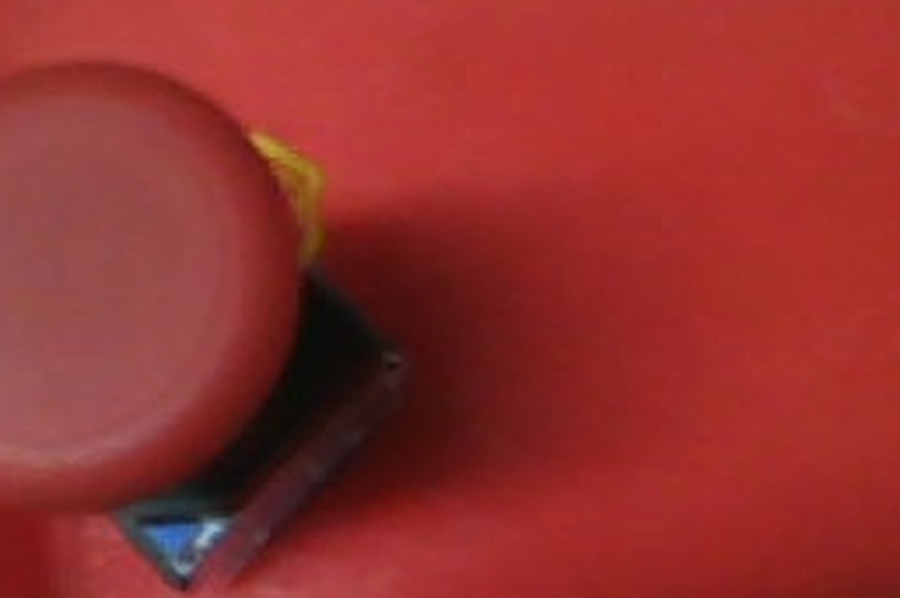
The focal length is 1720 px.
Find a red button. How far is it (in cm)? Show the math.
Position in the image: (85, 239)
Endpoints: (82, 64), (82, 508)
Size in the image = 508 − 64 = 444 px
Real size ≈ 3.8 cm
Depth = focal length × real size ÷ size in the image = 1720 × 3.8 ÷ 444 = 14.7 cm
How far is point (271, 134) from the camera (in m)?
0.228
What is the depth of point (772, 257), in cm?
21.2
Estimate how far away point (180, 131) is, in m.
0.146
